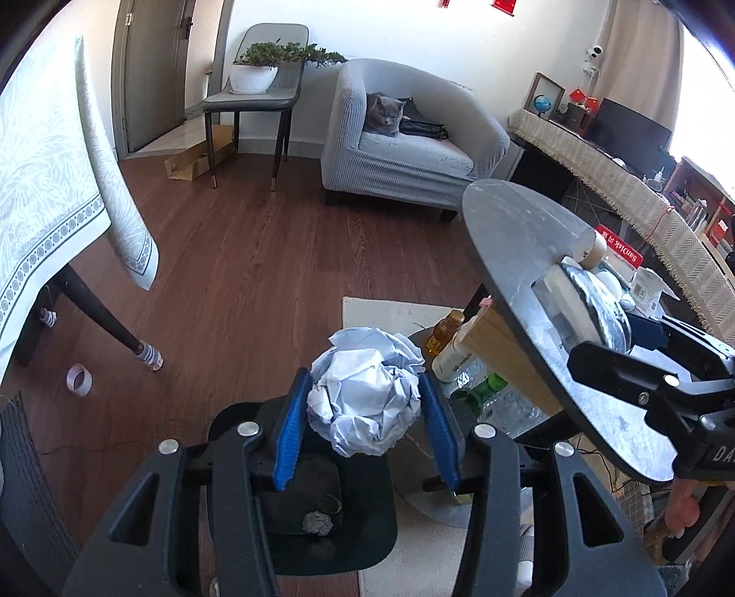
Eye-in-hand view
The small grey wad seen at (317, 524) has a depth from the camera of 16.2 in.
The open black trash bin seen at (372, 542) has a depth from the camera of 10.8 in.
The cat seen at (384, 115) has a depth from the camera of 32.3 in.
